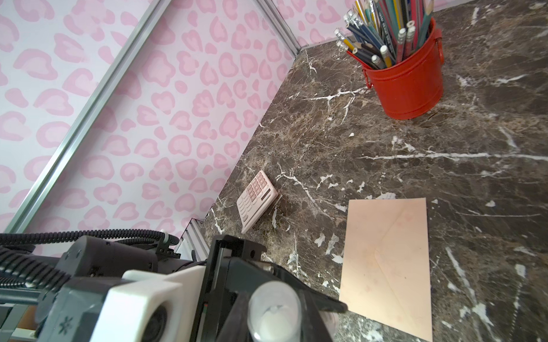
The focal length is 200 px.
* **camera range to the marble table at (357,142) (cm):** 39.9
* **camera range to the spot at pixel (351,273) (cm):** 30.4
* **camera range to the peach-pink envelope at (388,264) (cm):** 27.8
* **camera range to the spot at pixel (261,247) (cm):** 19.0
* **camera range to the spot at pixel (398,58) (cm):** 26.4
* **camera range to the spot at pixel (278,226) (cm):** 44.3
